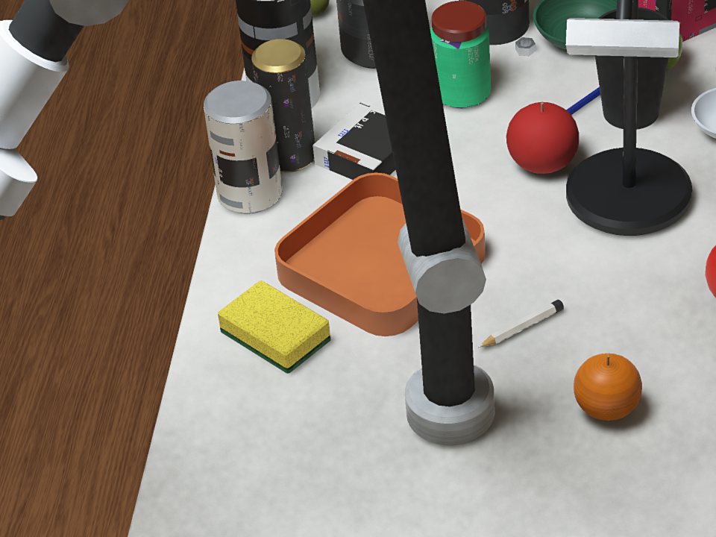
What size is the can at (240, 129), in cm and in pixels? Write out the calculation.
True span ≈ 13.2 cm
Opposite edges: (234, 81), (251, 212)
Span in pixels = √((251 − 234)² + (212 − 81)²) = 132 px
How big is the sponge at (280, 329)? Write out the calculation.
True span ≈ 9.3 cm
Opposite edges: (233, 300), (315, 351)
Span in pixels = √((315 − 233)² + (351 − 300)²) = 97 px
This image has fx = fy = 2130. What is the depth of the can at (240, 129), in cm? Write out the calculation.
Depth = focal length × true span ÷ span in pixels = 2130 × 13.2 ÷ 132 = 213.0 cm
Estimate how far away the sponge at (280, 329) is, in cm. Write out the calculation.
Depth = focal length × true span ÷ span in pixels = 2130 × 9.3 ÷ 97 = 204.2 cm
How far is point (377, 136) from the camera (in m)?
2.160
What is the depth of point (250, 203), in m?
2.113
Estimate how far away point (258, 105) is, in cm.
205.7
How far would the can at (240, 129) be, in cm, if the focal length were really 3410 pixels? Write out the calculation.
Depth = focal length × true span ÷ span in pixels = 3410 × 13.2 ÷ 132 = 341.0 cm
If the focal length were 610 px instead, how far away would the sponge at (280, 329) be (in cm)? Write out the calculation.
Depth = focal length × true span ÷ span in pixels = 610 × 9.3 ÷ 97 = 58.5 cm
